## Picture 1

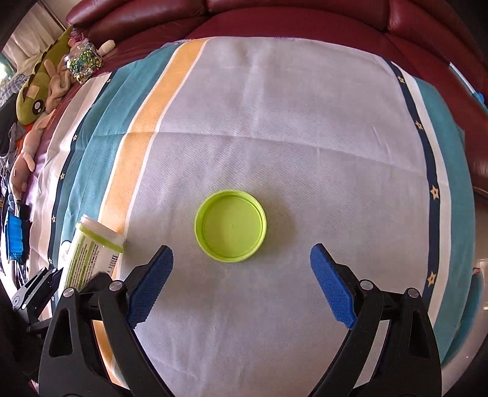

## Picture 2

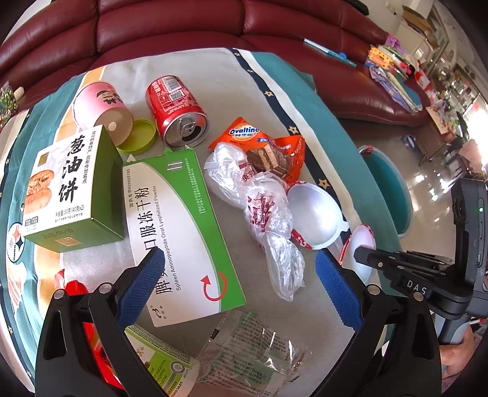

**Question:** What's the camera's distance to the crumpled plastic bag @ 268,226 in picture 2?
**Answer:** 15.4 centimeters

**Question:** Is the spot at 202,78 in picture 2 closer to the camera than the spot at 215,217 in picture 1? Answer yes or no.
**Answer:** no

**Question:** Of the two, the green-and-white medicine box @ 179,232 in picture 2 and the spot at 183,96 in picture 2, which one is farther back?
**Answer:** the spot at 183,96 in picture 2

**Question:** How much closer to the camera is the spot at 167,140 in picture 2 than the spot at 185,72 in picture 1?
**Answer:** 4.1 centimeters

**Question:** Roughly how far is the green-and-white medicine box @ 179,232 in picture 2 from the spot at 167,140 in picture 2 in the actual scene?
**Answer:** 10.1 centimeters

